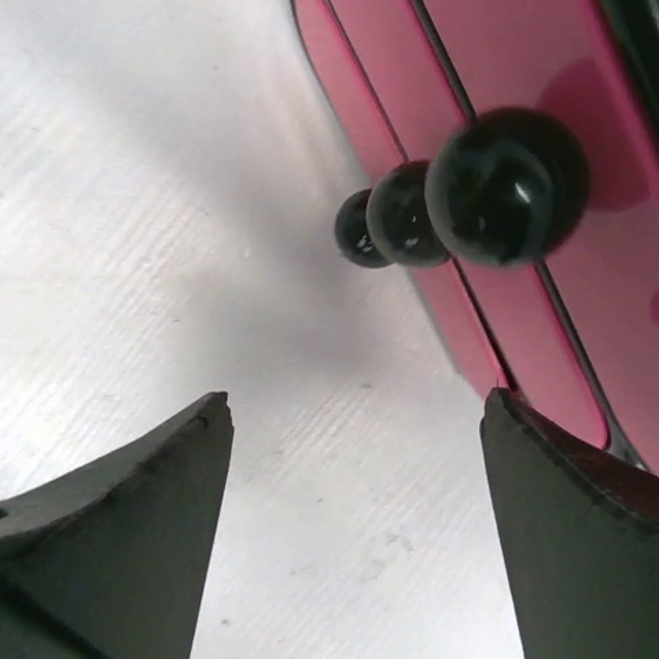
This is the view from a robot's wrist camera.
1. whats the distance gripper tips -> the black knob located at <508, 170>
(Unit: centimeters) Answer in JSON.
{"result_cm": 6.9}
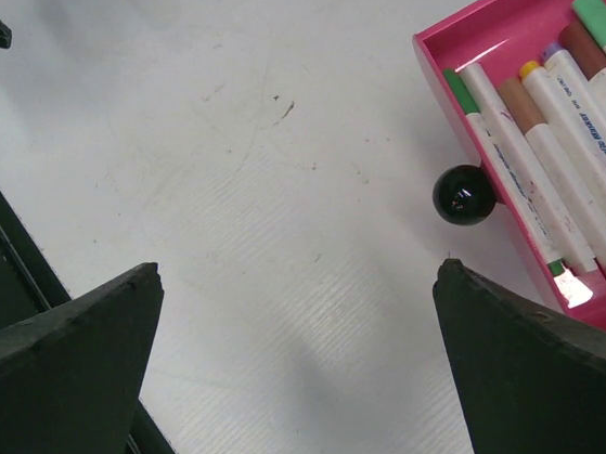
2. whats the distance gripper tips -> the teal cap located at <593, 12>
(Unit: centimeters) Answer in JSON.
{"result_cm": 21.0}
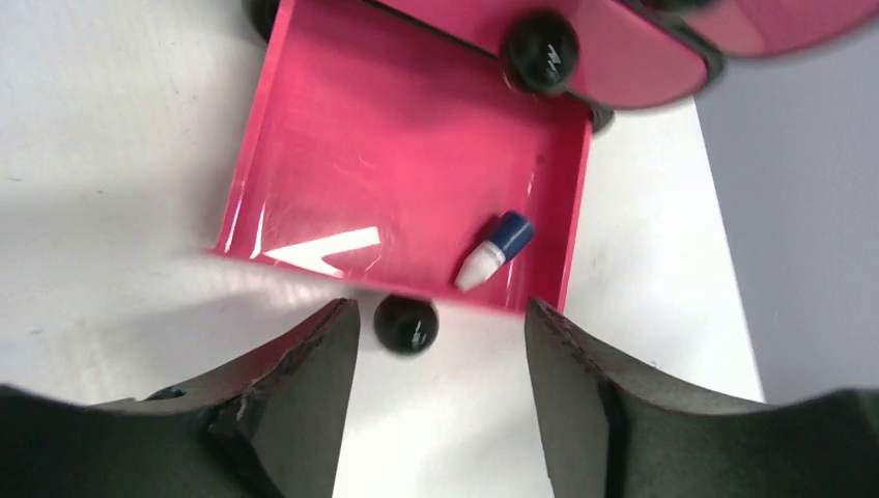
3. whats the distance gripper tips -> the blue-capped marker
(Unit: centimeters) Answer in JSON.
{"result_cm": 10.9}
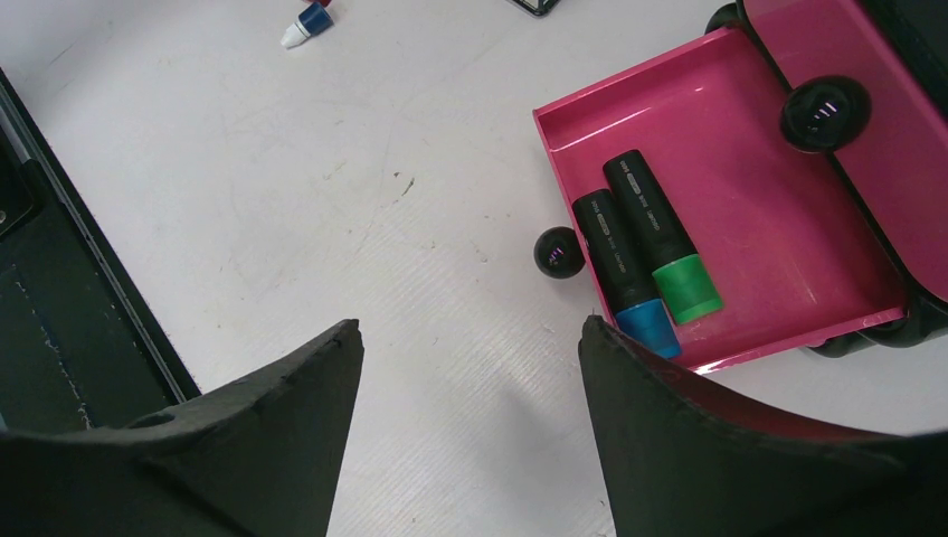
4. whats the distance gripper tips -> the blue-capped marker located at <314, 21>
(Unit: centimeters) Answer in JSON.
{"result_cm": 40.6}
